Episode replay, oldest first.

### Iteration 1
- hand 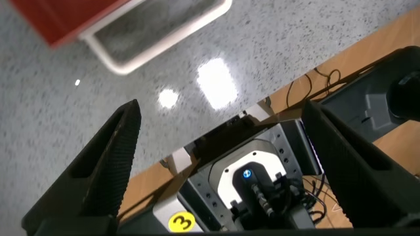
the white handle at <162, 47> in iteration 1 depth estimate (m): 0.223
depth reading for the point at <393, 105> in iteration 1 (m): 0.386

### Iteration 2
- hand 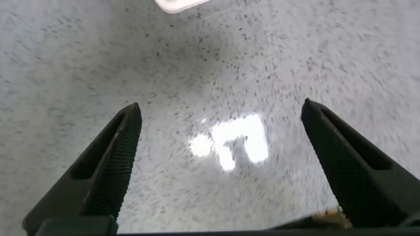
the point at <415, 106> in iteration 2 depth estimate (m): 0.268
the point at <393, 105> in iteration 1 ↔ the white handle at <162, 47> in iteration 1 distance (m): 0.426
